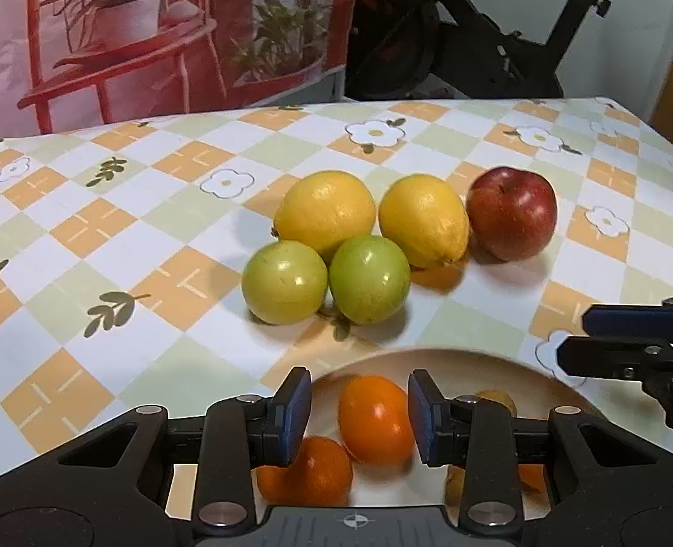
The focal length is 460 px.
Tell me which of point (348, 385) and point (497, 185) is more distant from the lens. Point (497, 185).
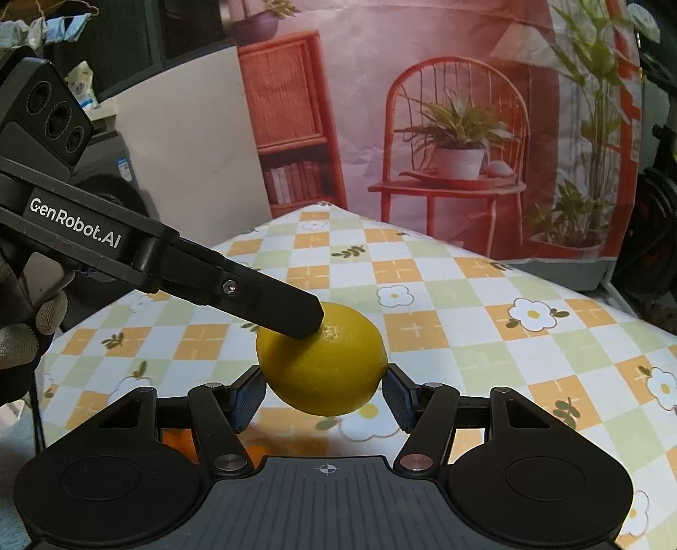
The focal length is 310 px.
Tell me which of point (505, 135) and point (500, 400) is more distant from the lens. Point (505, 135).
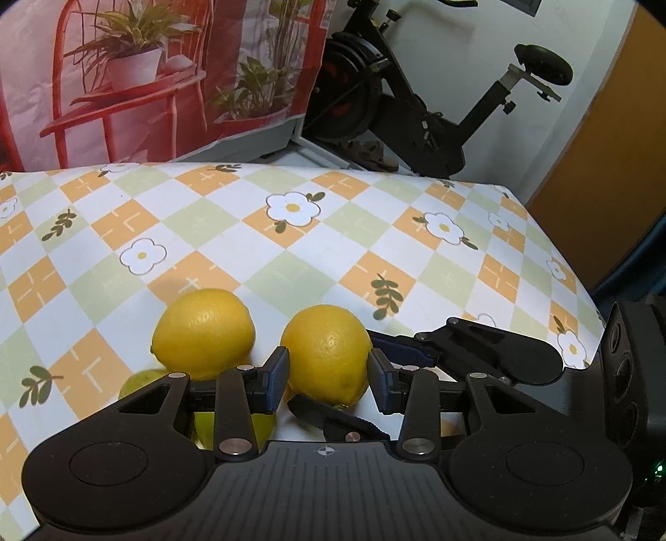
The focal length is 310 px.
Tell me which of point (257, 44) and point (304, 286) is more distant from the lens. Point (257, 44).
